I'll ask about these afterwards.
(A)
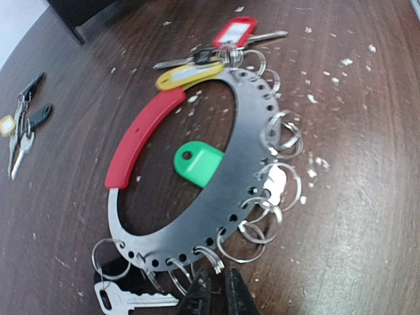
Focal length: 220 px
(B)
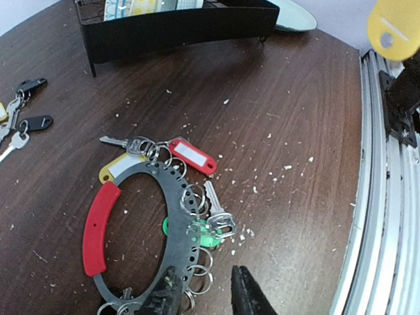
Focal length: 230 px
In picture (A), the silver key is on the left.
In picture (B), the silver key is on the left.
